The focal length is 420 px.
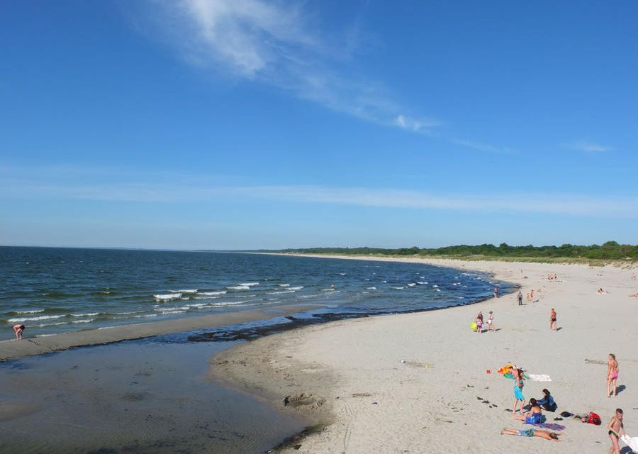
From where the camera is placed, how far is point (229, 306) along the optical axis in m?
34.5

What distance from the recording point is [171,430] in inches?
432

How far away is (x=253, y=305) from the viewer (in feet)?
118

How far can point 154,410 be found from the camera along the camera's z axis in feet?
40.7

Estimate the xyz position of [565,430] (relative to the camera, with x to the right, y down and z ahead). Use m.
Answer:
(6.17, 5.10, 10.54)

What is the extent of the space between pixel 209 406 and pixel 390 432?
563 cm

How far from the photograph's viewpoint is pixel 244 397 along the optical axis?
13664 millimetres

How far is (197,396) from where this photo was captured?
13.7 meters

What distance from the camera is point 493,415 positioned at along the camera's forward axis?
11.5 m

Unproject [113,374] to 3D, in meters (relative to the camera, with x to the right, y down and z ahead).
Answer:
(-7.75, 5.55, 15.89)

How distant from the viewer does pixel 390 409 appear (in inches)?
476

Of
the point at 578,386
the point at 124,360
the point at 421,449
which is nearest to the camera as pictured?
the point at 421,449

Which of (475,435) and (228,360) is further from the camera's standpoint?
(228,360)

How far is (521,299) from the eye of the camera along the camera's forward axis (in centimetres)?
3484

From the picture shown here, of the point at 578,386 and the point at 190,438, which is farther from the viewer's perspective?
the point at 578,386

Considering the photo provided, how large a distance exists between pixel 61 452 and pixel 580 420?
13028 millimetres

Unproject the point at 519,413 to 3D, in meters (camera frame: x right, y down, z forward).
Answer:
(5.55, 5.14, 11.62)

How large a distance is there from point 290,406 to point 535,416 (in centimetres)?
674

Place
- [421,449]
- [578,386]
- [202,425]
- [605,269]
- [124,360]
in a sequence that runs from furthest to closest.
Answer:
[605,269] → [124,360] → [578,386] → [202,425] → [421,449]

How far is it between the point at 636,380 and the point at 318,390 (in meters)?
11.0

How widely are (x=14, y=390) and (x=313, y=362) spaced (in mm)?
10472

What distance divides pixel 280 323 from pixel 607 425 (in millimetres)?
19851

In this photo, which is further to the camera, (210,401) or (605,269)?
(605,269)
